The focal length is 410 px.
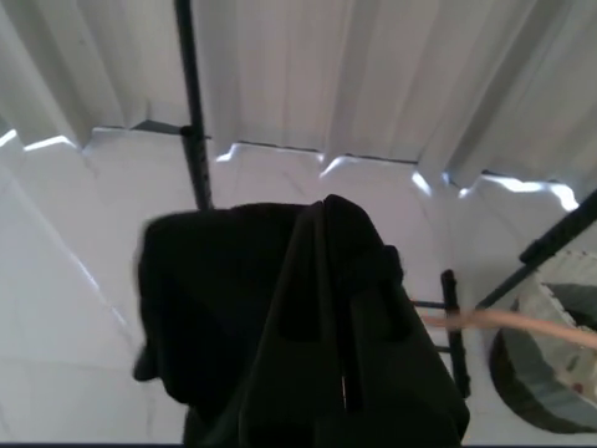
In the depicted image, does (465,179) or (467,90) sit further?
(465,179)

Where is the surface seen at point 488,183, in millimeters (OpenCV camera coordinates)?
(777, -165, 1650)

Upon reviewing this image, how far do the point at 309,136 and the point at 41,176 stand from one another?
1.005 meters

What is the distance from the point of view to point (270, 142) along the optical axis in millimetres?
1616

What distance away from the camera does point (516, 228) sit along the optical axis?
154.4 centimetres

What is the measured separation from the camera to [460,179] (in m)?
1.580

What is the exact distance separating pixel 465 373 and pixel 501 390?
108 mm

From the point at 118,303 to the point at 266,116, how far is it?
33.17 inches

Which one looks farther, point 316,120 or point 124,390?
point 316,120

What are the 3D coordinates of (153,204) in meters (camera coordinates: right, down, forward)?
(-0.521, -0.069, 1.438)

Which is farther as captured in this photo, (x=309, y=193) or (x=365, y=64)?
(x=309, y=193)

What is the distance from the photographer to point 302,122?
153.9 centimetres

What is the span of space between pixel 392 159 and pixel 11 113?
1432mm

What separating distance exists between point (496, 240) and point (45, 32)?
168.1 cm

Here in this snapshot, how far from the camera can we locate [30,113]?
1.434 meters

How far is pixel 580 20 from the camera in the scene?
105.3 cm

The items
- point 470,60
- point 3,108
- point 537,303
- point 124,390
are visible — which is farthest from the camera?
point 3,108

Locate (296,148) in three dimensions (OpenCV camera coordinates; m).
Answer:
(-0.007, -0.303, 1.626)

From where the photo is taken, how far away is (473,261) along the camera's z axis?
1441 mm

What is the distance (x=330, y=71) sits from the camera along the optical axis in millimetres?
1344

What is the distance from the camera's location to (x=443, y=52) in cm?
127.1

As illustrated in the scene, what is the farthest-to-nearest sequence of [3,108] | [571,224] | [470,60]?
[3,108] → [470,60] → [571,224]

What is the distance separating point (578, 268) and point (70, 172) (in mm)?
1634
